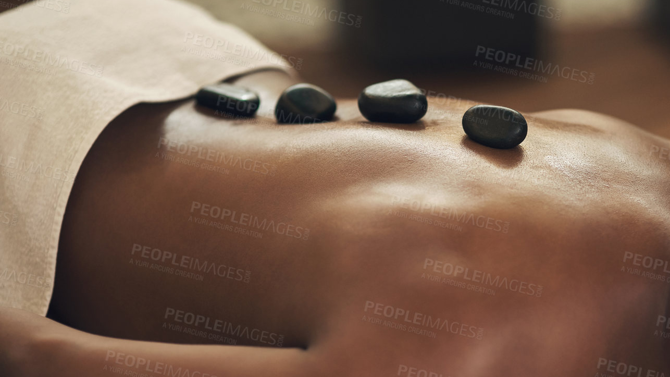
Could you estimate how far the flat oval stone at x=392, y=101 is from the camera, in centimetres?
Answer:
99.6 centimetres
